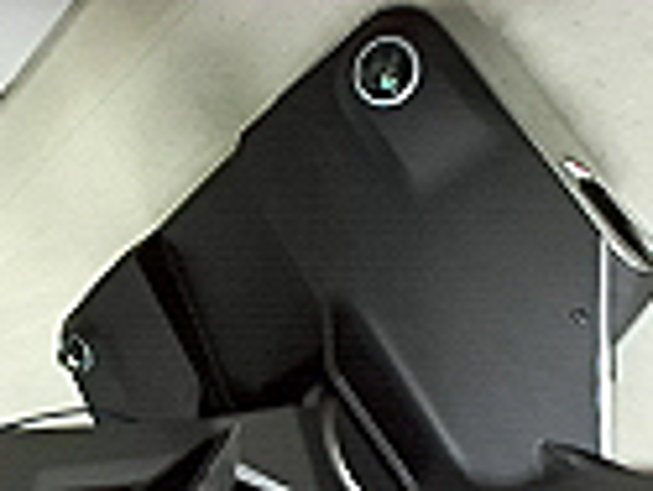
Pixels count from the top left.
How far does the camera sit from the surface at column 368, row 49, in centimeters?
about 37.1 centimeters
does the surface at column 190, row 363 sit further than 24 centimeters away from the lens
yes
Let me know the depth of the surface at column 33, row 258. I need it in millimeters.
about 1055 millimeters
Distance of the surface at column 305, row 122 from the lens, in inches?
about 16.4 inches
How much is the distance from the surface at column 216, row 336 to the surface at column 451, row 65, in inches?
about 15.1 inches
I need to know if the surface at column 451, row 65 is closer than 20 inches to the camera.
yes
